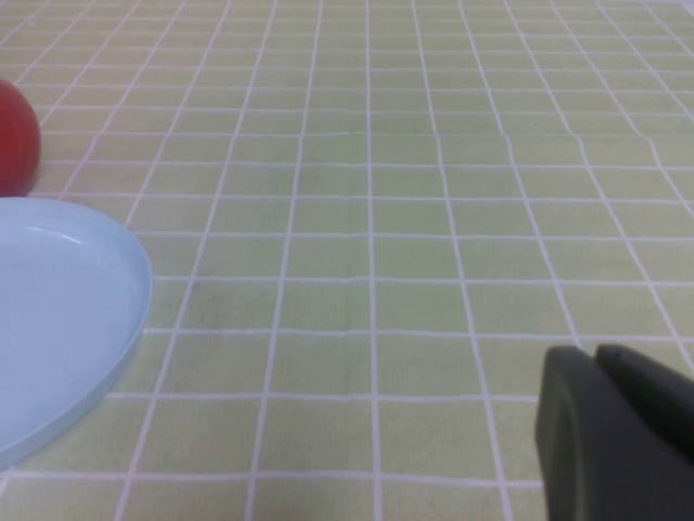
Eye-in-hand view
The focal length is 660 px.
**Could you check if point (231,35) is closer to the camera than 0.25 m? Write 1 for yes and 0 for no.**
0

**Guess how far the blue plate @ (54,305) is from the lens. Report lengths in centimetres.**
32.5 cm

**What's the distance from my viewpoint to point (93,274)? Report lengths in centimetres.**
34.1 cm

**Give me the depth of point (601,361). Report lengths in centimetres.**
10.8 cm

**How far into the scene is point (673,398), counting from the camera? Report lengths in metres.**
0.095 m

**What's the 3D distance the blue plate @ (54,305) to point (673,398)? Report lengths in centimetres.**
29.8 cm

